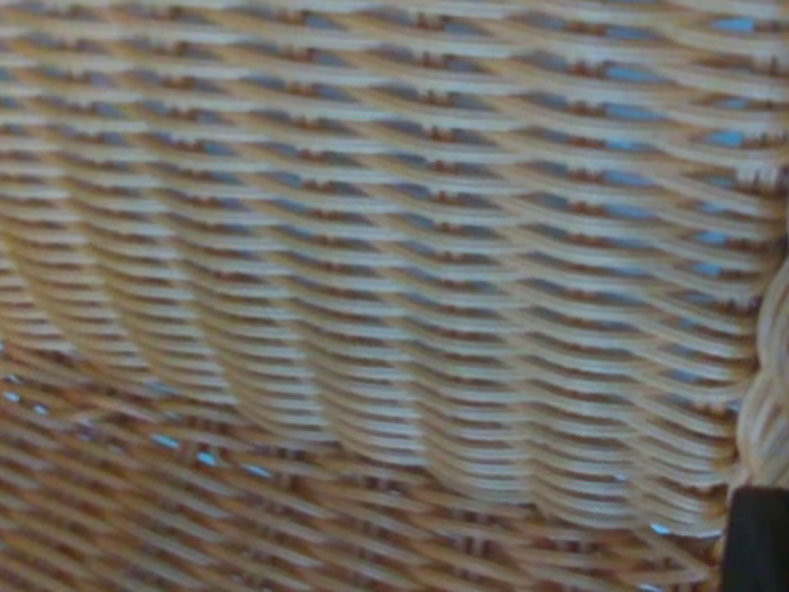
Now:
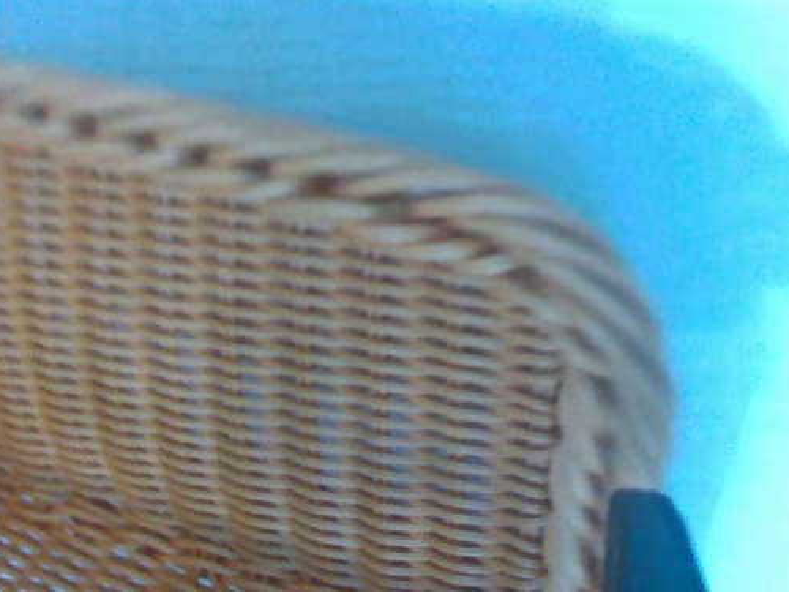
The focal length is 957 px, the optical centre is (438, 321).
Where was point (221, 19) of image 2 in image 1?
out of view
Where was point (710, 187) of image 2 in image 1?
out of view
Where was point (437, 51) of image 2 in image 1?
out of view
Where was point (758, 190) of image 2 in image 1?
out of view
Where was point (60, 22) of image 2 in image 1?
out of view
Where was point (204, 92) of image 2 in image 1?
out of view
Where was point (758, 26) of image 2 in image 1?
out of view
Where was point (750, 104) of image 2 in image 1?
out of view
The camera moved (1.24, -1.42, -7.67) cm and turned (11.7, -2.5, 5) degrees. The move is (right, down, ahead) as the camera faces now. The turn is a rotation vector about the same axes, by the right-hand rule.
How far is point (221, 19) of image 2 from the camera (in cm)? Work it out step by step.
Same point in image 1: out of view, so can't triangulate
Depth by eye ≈ 24.8 cm
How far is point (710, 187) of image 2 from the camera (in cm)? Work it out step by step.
Same point in image 1: out of view, so can't triangulate
Depth by eye ≈ 21.3 cm
